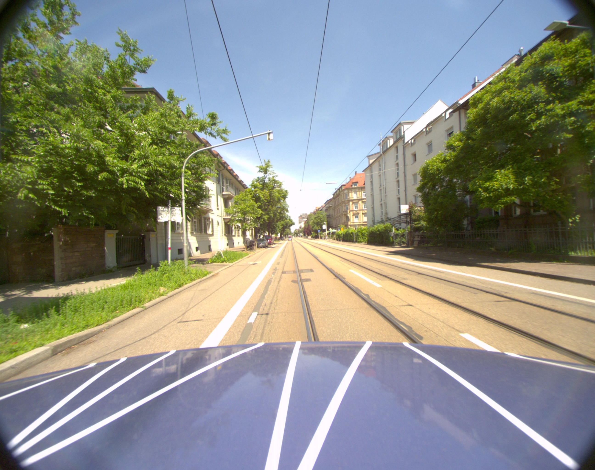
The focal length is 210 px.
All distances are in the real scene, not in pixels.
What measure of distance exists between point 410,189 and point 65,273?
33617mm

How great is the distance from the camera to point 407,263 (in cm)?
1082

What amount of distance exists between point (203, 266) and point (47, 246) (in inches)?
253

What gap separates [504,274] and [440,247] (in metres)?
8.70

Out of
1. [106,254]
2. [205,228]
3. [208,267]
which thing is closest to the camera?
[106,254]

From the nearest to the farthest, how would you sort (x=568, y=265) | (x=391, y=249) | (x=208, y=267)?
(x=568, y=265) → (x=208, y=267) → (x=391, y=249)

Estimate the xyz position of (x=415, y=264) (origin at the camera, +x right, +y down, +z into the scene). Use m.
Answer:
(5.97, 1.36, 10.68)

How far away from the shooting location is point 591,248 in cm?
892

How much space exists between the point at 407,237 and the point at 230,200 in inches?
925

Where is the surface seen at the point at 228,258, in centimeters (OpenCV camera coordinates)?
(-470, 142, 1403)

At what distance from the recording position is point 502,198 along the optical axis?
8.56 metres

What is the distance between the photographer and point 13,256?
815 cm

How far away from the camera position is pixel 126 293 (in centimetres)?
565

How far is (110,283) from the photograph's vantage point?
8.35m

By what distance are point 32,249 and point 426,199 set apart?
67.2 ft

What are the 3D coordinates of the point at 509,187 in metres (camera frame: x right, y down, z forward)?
(8.31, -1.97, 8.22)

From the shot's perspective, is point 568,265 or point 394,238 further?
point 394,238

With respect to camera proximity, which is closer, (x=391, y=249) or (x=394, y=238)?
(x=391, y=249)

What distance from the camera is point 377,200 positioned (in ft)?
133

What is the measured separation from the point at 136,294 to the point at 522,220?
21024mm

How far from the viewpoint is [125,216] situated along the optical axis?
357 inches

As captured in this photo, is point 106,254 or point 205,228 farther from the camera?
point 205,228

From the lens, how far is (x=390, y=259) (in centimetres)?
1268
